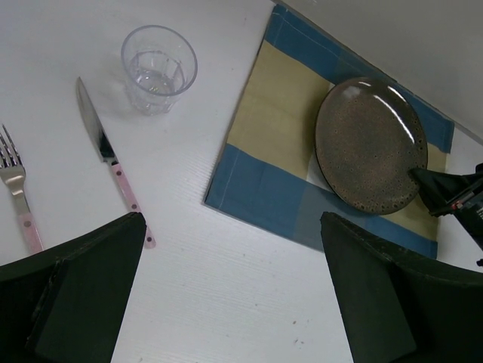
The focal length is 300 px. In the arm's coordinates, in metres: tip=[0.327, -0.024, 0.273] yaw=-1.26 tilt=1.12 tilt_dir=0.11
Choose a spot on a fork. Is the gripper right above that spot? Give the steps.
Fork: at (19, 193)
Where the gripper would land: (163, 232)
Error right in the picture ≈ -0.163 m
Error up in the picture ≈ 0.043 m
Picture right, in the arm's axes = (cos(yaw), sin(yaw)) = (cos(-1.26), sin(-1.26)) = (0.306, -0.952)
Picture up, in the arm's axes = (-sin(yaw), cos(yaw)) = (0.952, 0.306)
Move = error right × picture right + error up × picture up = -0.163 × (0.306, -0.952) + 0.043 × (0.952, 0.306) = (-0.009, 0.168) m
Target = tip + move = (0.327, -0.024) + (-0.009, 0.168) = (0.318, 0.144) m
Distance to move = √((-0.009)² + 0.168²) = 0.168 m
Lined up (within 0.02 m)? 0.168 ≥ 0.02, so no
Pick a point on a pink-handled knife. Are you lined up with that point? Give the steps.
Pink-handled knife: at (113, 162)
Where the gripper would land: (163, 232)
Error right in the picture ≈ -0.067 m
Error up in the picture ≈ 0.087 m
Picture right, in the arm's axes = (cos(yaw), sin(yaw)) = (cos(-1.26), sin(-1.26)) = (0.306, -0.952)
Picture up, in the arm's axes = (-sin(yaw), cos(yaw)) = (0.952, 0.306)
Move = error right × picture right + error up × picture up = -0.067 × (0.306, -0.952) + 0.087 × (0.952, 0.306) = (0.062, 0.090) m
Target = tip + move = (0.327, -0.024) + (0.062, 0.090) = (0.389, 0.066) m
Distance to move = √(0.062² + 0.090²) = 0.109 m
Lined up (within 0.02 m)? 0.109 ≥ 0.02, so no
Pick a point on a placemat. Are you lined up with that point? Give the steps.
Placemat: at (272, 151)
Where the gripper would land: (163, 232)
Error right in the picture ≈ 0.158 m
Error up in the picture ≈ 0.126 m
Picture right, in the arm's axes = (cos(yaw), sin(yaw)) = (cos(-1.26), sin(-1.26)) = (0.306, -0.952)
Picture up, in the arm's axes = (-sin(yaw), cos(yaw)) = (0.952, 0.306)
Move = error right × picture right + error up × picture up = 0.158 × (0.306, -0.952) + 0.126 × (0.952, 0.306) = (0.168, -0.112) m
Target = tip + move = (0.327, -0.024) + (0.168, -0.112) = (0.495, -0.136) m
Distance to move = √(0.168² + (-0.112)²) = 0.202 m
Lined up (within 0.02 m)? 0.202 ≥ 0.02, so no
